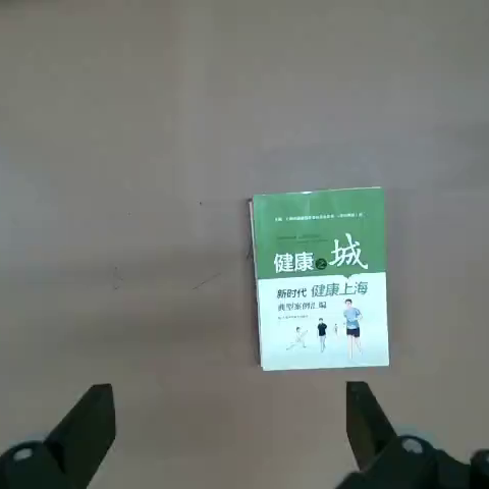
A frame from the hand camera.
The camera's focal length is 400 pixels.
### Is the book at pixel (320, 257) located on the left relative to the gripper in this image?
No

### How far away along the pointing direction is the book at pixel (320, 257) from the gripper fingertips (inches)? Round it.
15 in

